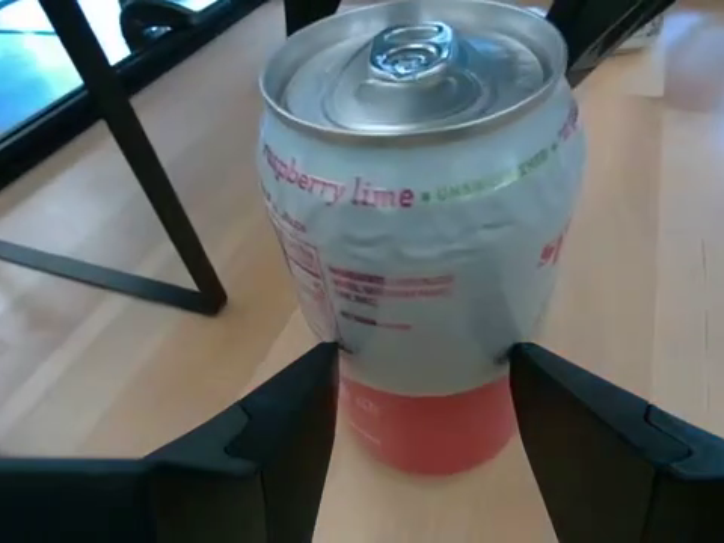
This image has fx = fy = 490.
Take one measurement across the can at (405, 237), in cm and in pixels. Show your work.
Actual size ≈ 5.4 cm
Edges: (278, 237), (564, 237)
Size in the image = 564 − 278 = 286 px
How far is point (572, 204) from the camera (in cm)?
9.0
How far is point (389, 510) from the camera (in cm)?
14.9
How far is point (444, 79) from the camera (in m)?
0.085
